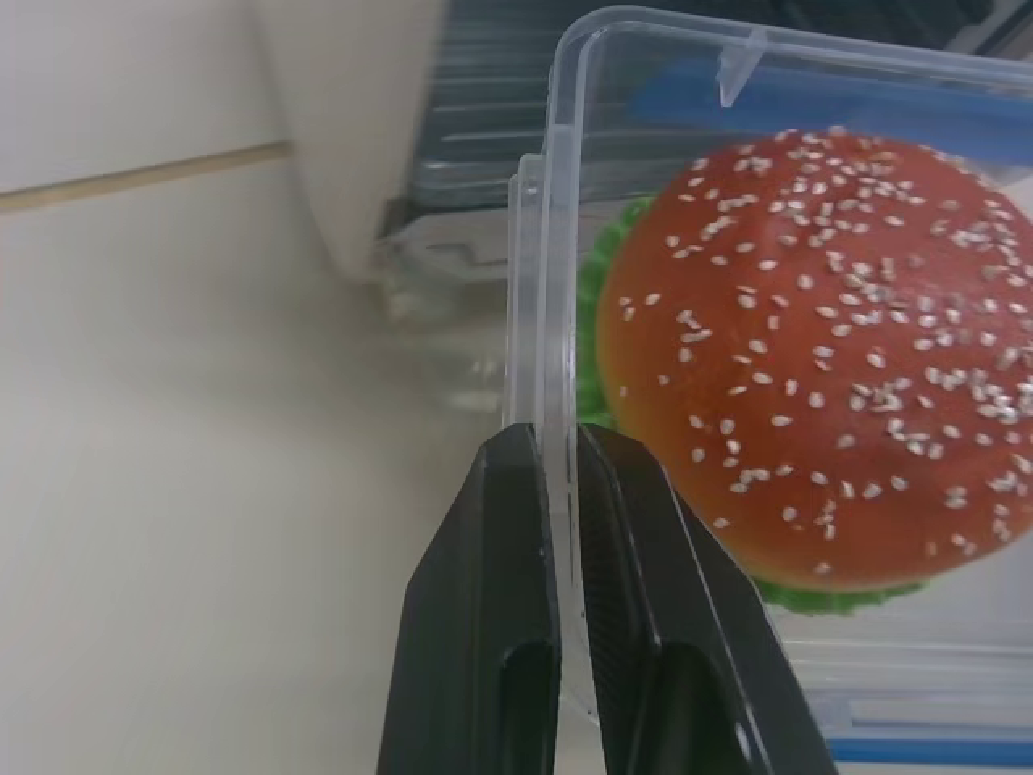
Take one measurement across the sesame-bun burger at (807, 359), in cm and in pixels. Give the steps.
Physical span ≈ 9.3 cm
Opposite edges: (807, 134), (807, 590)
Span in the image = 590 - 134 = 456 px
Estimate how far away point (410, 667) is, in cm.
6.1
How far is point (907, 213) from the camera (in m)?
0.122
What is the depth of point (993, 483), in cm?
11.4
